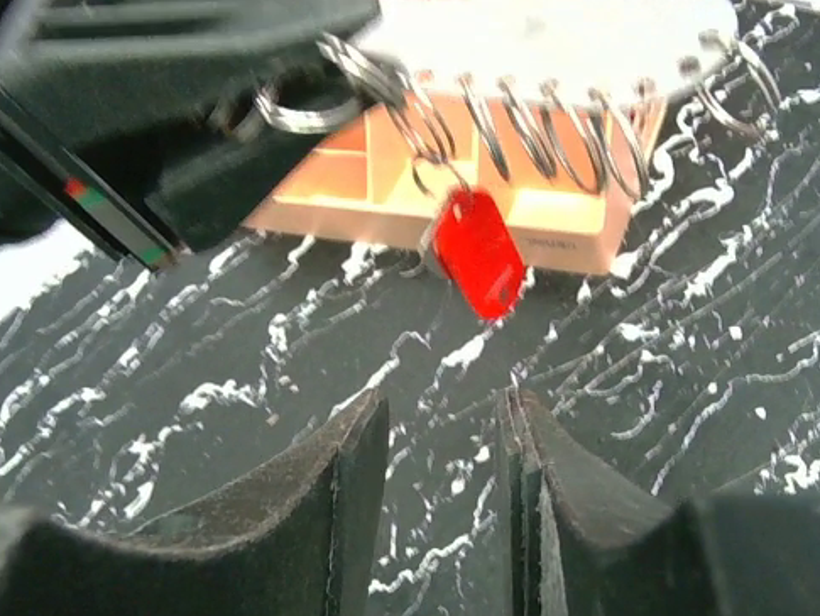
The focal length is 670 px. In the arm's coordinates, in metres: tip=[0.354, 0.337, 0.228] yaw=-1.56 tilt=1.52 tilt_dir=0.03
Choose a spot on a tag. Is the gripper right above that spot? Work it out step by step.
Tag: at (472, 244)
Where the gripper would land: (594, 614)
Offset right in the image ≈ 0.009 m, ignoring height (the point only appears left of the landing spot because of the viewpoint)
Offset up in the image ≈ 0.043 m
Image right, in the arm's axes = (cos(yaw), sin(yaw)) = (cos(-1.56), sin(-1.56)) = (0.011, -1.000)
Image up, in the arm's axes = (-sin(yaw), cos(yaw)) = (1.000, 0.011)
Move = offset right × image right + offset up × image up = 0.009 × (0.011, -1.000) + 0.043 × (1.000, 0.011) = (0.043, -0.009) m
New position = tip + move = (0.354, 0.337) + (0.043, -0.009) = (0.397, 0.328) m
Length of the move = √(0.043² + (-0.009)²) = 0.044 m
Lined up (within 0.02 m)? 0.044 ≥ 0.02, so no
